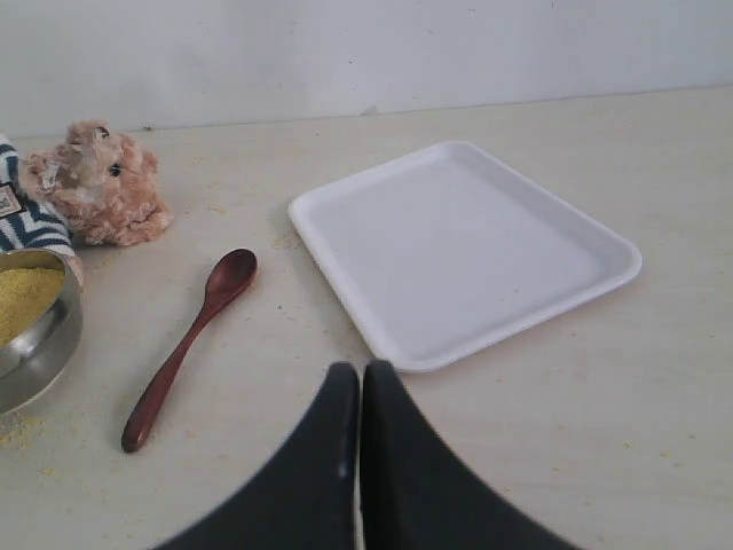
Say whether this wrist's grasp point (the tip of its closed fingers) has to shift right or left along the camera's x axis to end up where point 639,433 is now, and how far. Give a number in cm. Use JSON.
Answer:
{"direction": "right", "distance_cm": 14.3}

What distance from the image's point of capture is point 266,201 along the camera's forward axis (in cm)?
57.0

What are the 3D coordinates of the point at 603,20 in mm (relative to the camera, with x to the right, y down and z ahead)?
(239, -231, 571)

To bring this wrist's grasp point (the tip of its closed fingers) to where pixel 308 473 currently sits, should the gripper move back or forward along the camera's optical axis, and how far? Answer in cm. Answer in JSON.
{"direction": "back", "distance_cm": 4.5}

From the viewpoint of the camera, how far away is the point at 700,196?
445 mm

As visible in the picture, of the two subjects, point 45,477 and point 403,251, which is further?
point 403,251

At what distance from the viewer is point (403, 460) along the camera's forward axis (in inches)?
3.12

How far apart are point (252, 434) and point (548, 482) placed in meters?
0.17

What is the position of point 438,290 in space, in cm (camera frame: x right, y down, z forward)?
(5.4, 2.9, 41.0)

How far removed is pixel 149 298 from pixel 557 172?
0.37 metres

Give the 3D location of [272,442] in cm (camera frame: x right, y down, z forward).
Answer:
(-5.4, 11.2, 33.1)

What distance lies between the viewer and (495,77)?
63.3 cm

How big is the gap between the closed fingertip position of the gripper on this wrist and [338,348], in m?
0.27

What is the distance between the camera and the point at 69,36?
723mm

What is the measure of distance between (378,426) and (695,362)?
0.985ft

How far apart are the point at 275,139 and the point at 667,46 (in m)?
0.44

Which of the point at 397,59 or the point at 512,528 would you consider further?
the point at 397,59

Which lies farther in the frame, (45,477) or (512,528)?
(45,477)

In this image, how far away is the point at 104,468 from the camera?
339 millimetres

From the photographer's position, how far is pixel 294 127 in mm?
710

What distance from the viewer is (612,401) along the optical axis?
0.31 metres

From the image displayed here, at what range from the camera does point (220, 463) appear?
0.33m

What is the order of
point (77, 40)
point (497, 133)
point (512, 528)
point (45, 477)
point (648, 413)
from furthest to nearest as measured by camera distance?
point (77, 40)
point (497, 133)
point (45, 477)
point (648, 413)
point (512, 528)

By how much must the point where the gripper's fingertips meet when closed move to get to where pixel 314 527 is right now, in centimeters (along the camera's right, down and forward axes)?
(-0.5, -0.2, -5.8)

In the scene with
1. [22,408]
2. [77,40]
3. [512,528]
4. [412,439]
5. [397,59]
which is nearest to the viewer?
[512,528]

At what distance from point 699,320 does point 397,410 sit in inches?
12.68

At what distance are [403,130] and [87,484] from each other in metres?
0.46
